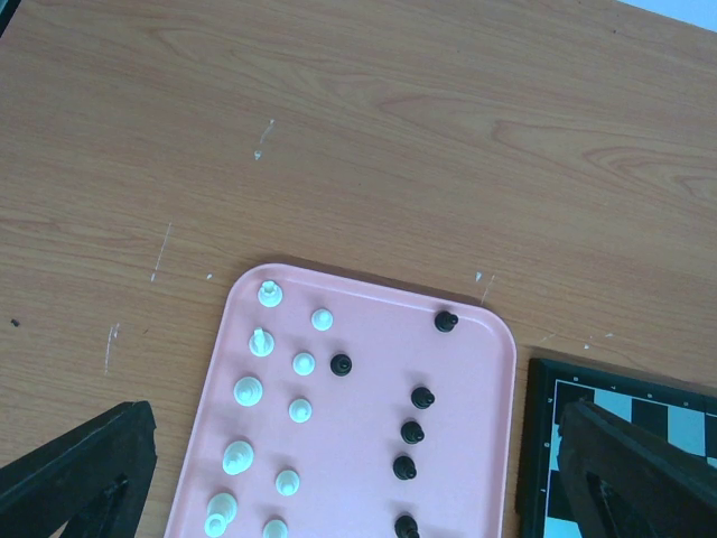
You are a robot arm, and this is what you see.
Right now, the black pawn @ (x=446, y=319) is 250 millimetres from the gripper tips.
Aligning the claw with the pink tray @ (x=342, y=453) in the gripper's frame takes 10 millimetres left and 173 millimetres down.
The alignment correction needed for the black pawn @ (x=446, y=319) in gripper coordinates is 68 millimetres right and 103 millimetres down.
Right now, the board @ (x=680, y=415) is 360 millimetres from the gripper tips.
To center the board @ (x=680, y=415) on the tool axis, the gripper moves 253 millimetres right and 173 millimetres down.
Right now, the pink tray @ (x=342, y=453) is 230 millimetres from the gripper tips.
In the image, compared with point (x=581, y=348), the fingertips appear lower.
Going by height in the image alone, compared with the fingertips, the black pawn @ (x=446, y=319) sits higher.
